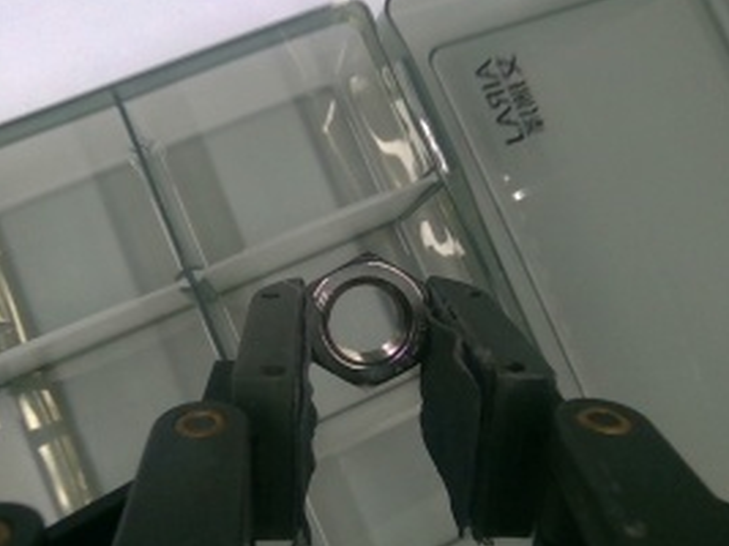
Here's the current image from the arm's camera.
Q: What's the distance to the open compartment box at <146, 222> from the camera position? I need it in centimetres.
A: About 17.1 cm.
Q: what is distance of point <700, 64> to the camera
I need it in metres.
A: About 0.201 m.
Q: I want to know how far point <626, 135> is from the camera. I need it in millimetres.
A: About 191 mm.
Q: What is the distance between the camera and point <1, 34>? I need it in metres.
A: About 0.171 m.
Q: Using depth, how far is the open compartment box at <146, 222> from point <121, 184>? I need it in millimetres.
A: About 14 mm.
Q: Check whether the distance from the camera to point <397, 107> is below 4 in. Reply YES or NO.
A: NO.
